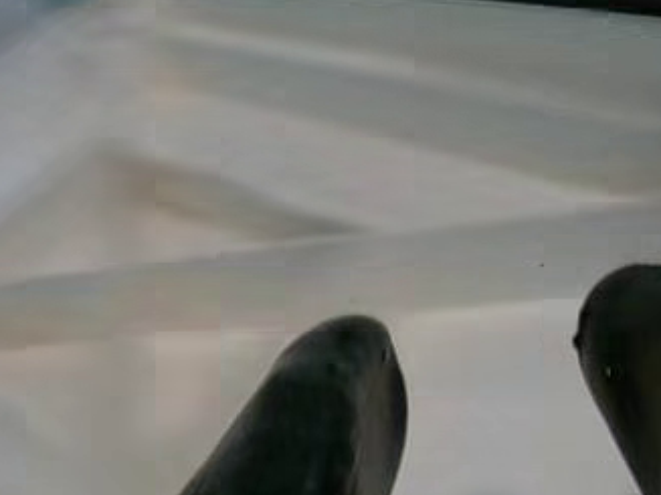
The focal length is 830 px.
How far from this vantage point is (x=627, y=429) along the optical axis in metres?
0.09

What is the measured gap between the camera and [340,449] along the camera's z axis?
0.230 feet

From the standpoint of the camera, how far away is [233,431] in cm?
7.4

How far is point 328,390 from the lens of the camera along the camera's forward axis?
7.6cm

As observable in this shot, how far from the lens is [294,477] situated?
0.07m

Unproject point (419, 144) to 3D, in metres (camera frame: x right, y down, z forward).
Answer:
(0.032, -0.037, 0.291)

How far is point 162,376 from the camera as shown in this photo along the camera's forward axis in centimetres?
24.6

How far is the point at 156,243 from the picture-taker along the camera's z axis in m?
0.30

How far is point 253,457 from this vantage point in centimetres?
6.8

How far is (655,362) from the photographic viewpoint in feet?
0.26
